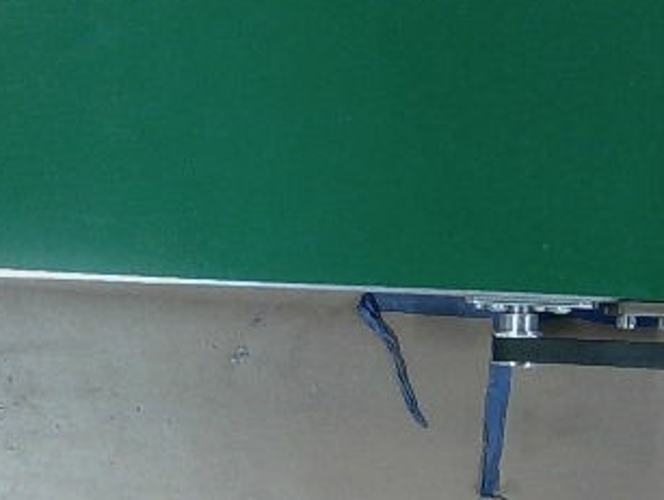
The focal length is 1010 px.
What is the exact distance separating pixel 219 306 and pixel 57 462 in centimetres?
10.4

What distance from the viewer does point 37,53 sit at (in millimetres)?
395

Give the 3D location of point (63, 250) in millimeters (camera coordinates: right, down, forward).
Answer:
(-102, 0, 386)

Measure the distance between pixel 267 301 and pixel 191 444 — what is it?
74 mm

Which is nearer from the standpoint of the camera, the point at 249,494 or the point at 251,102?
the point at 251,102

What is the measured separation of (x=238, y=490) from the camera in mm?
450

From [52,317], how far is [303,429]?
126mm

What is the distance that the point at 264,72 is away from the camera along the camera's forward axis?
1.278 feet

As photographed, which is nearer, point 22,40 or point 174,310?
point 22,40

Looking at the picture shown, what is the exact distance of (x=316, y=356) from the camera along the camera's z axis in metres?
0.45

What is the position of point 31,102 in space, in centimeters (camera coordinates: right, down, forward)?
(-11.5, -5.6, 39.3)

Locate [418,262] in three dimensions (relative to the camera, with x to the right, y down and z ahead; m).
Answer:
(0.033, 0.005, 0.379)

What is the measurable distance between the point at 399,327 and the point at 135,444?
13.2 centimetres

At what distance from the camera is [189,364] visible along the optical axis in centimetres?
45.6

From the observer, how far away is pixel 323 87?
0.39 metres

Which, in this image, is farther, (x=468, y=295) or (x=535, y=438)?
(x=535, y=438)

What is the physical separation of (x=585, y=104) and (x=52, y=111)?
20.2 centimetres

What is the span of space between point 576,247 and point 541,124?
48 mm

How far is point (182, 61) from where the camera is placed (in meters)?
0.39

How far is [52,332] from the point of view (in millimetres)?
460

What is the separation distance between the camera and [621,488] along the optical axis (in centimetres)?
44.1
